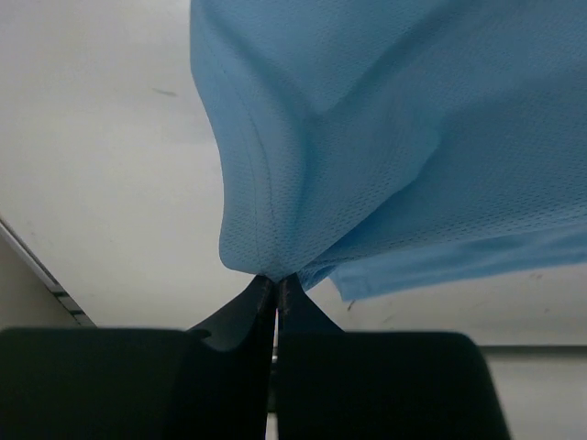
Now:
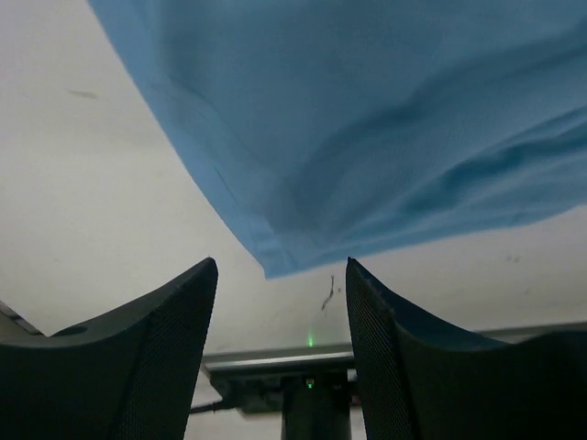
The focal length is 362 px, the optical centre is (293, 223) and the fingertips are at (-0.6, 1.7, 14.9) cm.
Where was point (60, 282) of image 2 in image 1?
[110, 265]
